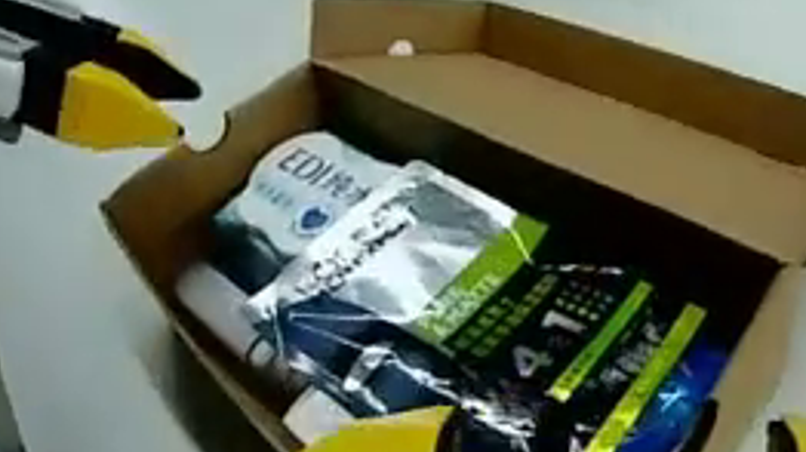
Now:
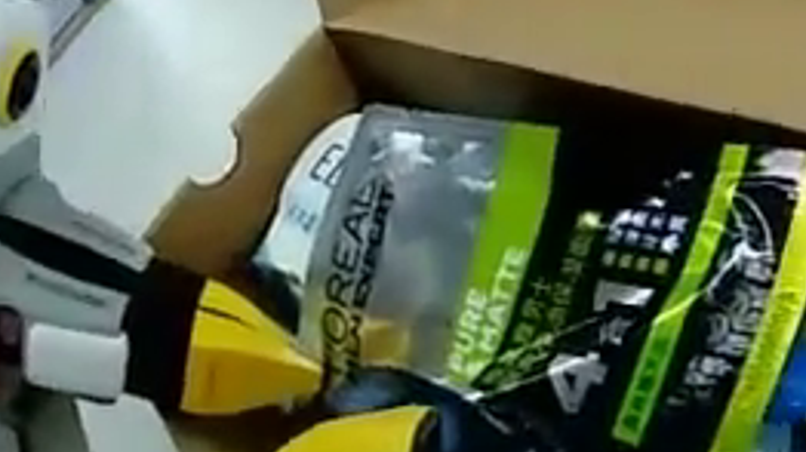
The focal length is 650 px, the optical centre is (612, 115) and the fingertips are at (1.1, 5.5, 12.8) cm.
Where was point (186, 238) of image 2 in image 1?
[176, 183]
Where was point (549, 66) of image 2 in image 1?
[468, 124]
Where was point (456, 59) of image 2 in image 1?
[402, 106]
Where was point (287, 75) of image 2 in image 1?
[275, 88]
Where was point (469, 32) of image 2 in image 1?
[423, 94]
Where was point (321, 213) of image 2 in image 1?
[290, 195]
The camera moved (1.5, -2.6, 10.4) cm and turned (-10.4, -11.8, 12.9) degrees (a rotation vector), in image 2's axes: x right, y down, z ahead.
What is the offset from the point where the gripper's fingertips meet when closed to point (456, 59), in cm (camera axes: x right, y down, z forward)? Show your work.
In image 1: (402, 106)
Lens distortion: too large to triangulate
Depth by eye ≈ 21.2 cm
Right of the camera = (x − centre x) × depth ÷ focal length = (456 − 612) × 21.2 ÷ 650 = -5.1 cm
Down from the camera = (y − centre y) × depth ÷ focal length = (59 − 115) × 21.2 ÷ 650 = -1.8 cm
From the fingertips = (right, down, depth) − fingertips = (-5.1, -1.8, 21.2) − (1.1, 5.5, 12.8) = (-6.2, -7.3, 8.4) cm
Between the fingers? no
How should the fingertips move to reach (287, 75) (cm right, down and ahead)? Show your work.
In image 1: (275, 88)
Lens distortion: too large to triangulate
Depth by eye ≈ 25.5 cm
Right of the camera ≈ -14.0 cm
Down from the camera ≈ -1.8 cm
From the fingertips = (right, down, depth) − fingertips = (-14.0, -1.8, 25.5) − (1.1, 5.5, 12.8) = (-15.1, -7.3, 12.7) cm
Between the fingers? no
